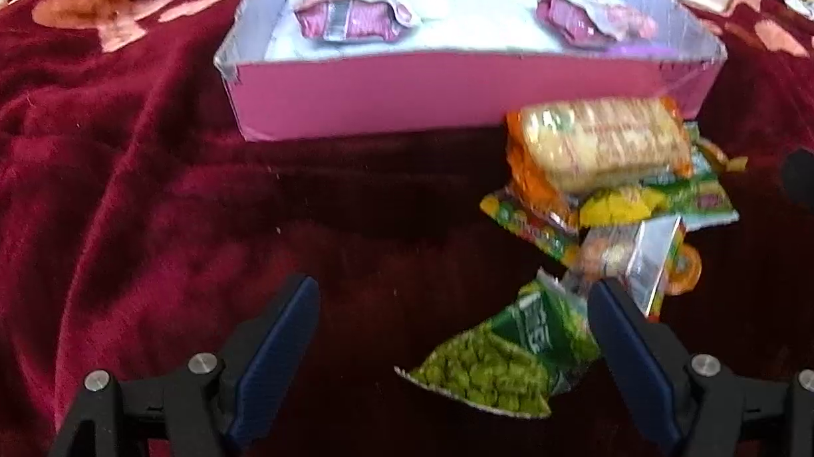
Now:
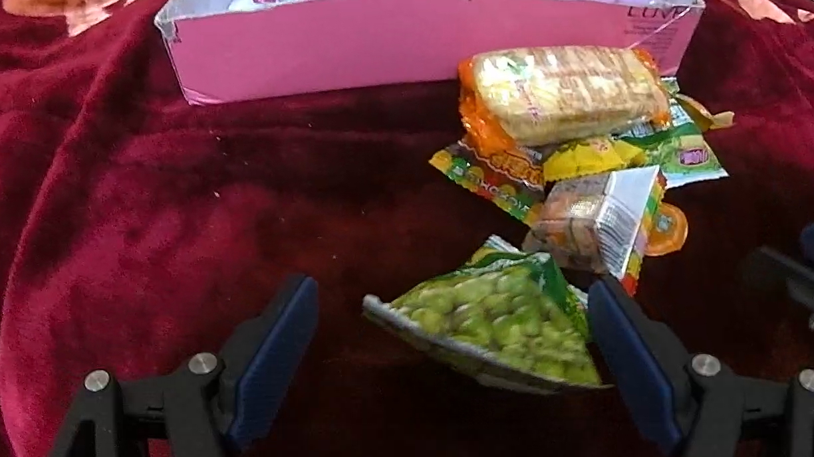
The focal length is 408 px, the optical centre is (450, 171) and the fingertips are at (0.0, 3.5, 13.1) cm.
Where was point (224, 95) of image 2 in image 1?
[279, 133]
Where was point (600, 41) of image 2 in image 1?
[632, 92]
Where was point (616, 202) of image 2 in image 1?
[644, 250]
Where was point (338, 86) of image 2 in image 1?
[389, 128]
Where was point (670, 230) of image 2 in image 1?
[686, 270]
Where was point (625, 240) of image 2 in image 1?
[650, 284]
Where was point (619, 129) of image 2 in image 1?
[646, 177]
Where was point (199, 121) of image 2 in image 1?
[256, 158]
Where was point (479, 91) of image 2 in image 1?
[527, 146]
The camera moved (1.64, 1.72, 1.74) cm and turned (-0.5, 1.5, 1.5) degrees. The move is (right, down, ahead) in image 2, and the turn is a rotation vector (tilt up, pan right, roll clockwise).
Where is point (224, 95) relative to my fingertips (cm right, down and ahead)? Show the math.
In image 1: (279, 133)
Lens distortion: too large to triangulate
Depth by eye ~ 16.2 cm
Right of the camera ~ -10.2 cm
Down from the camera ~ -3.4 cm
From the fingertips = (right, down, depth) - fingertips = (-10.2, -3.4, 16.2) - (0.0, 3.5, 13.1) = (-10.2, -6.9, 3.1) cm
Would the fingertips close on that exact spot? no
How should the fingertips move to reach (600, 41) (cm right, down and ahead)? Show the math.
In image 1: (632, 92)
Lens distortion: large, but it has little effect on this depth
With the camera's turn undone = (632, 92) rotated by (0.5, -1.5, -1.5) degrees = (618, 85)
Parallax in y = 85 - 41 = 44 px
Pixels from centre = 85 - 171 = -86 px
Depth = (focal length * move down - pixels from centre * move ahead) / parallax = (408 * 1.72 - (-86) * 1.74) / 44 = (701.76 - (-149.64)) / 44 = 851.4 / 44 = 19.3 cm
Right of the camera ~ 7.8 cm
Down from the camera ~ -6.7 cm
From the fingertips = (right, down, depth) - fingertips = (7.8, -6.7, 19.3) - (0.0, 3.5, 13.1) = (7.8, -10.2, 6.2) cm
Would the fingertips close on that exact spot? no
